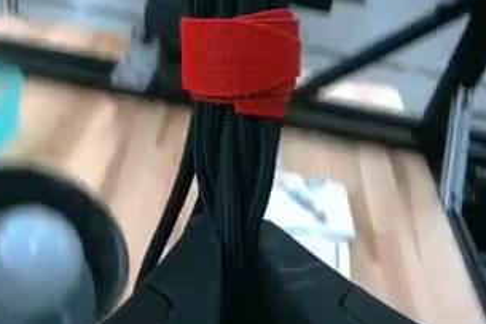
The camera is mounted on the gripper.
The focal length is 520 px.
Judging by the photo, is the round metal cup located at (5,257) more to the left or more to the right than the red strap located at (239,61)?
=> Left
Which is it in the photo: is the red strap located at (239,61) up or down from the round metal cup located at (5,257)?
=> Up
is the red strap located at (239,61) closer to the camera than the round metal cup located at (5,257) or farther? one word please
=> Closer
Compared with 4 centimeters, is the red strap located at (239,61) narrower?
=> Yep
